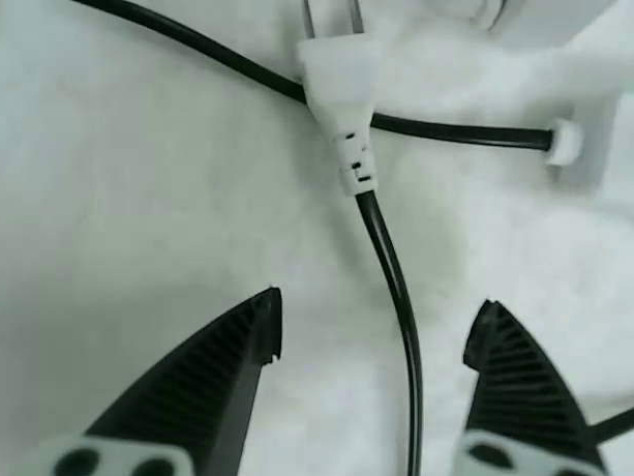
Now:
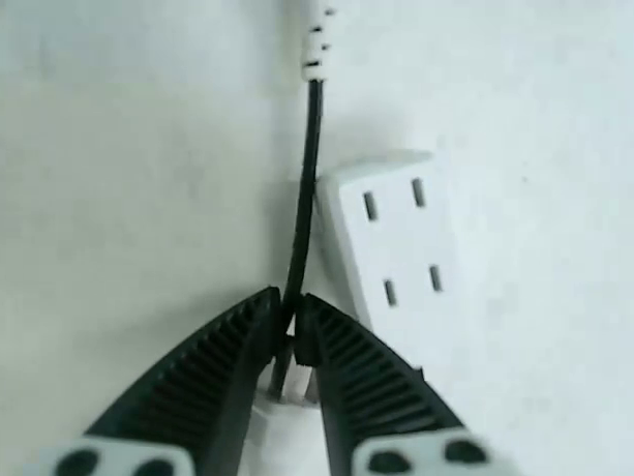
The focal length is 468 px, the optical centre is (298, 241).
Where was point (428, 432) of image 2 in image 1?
on the gripper
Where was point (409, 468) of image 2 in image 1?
on the gripper
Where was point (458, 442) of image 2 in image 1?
on the gripper
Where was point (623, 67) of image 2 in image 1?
out of view
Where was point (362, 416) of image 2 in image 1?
on the gripper
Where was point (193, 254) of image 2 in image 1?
out of view
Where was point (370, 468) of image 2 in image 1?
on the gripper
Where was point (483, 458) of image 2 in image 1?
on the gripper
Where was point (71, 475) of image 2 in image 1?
on the gripper
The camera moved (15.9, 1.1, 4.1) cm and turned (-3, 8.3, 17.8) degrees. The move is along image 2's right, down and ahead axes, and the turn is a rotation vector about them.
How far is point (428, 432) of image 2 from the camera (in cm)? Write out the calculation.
In image 1: it moves with the camera, so can't triangulate
Depth by eye ≈ 8.2 cm
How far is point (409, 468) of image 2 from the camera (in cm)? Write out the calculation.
In image 1: it moves with the camera, so can't triangulate
Depth by eye ≈ 7.5 cm
